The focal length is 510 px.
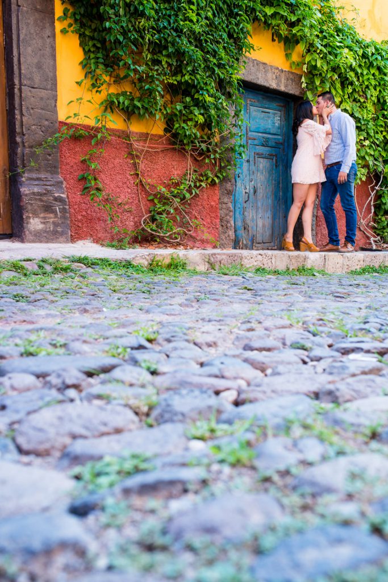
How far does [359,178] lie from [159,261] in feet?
16.7

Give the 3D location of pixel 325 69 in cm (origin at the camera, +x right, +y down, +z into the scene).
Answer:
(192, -323, 750)

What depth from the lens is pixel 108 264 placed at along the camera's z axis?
14.4 ft

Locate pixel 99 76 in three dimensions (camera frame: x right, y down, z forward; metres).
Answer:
(-0.99, -2.25, 5.38)

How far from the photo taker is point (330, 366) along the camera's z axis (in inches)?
64.8

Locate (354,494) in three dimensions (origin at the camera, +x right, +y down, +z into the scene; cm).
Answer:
(26, 32, 82)

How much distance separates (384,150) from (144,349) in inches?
321

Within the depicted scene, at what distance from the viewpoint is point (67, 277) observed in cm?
382

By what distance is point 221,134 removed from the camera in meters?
6.39

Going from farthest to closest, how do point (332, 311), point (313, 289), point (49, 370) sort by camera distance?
1. point (313, 289)
2. point (332, 311)
3. point (49, 370)

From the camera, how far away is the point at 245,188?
730cm

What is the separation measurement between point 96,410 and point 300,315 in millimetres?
1629

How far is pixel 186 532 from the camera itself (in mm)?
719

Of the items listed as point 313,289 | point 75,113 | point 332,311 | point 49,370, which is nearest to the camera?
point 49,370

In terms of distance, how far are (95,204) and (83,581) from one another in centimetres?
509

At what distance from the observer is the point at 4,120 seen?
16.5ft

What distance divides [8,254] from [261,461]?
3593mm

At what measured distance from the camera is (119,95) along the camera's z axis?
5.48 metres

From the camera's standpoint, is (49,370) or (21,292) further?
(21,292)

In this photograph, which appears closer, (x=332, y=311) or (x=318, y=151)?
(x=332, y=311)

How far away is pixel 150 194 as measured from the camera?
19.7 ft

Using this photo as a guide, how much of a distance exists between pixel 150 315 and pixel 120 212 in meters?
3.37
